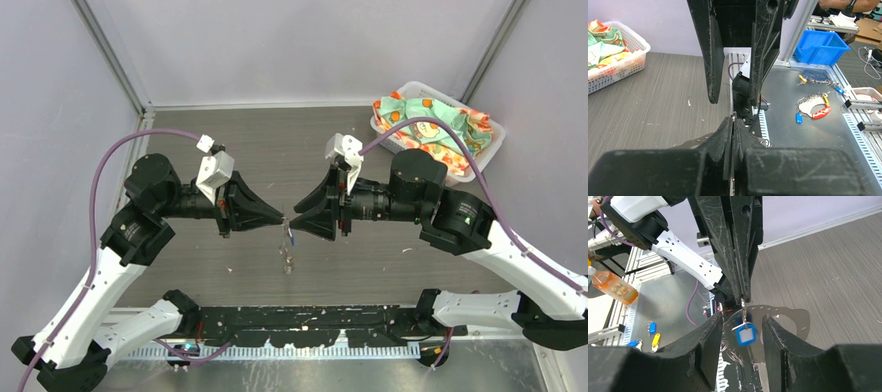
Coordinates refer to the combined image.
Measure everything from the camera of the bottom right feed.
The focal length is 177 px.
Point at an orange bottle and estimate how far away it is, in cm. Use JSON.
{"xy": [612, 287], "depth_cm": 67.2}
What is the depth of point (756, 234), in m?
0.197
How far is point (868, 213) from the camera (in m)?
0.717
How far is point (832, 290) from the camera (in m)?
0.578
